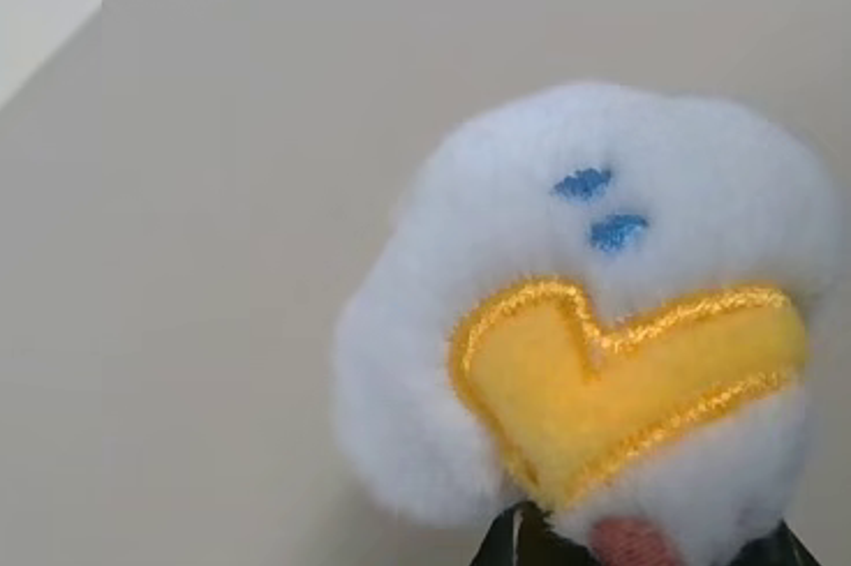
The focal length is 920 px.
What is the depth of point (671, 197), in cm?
7.9
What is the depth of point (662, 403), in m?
0.074
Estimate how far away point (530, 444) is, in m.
0.076
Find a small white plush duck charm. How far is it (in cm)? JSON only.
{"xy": [593, 303], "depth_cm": 7.7}
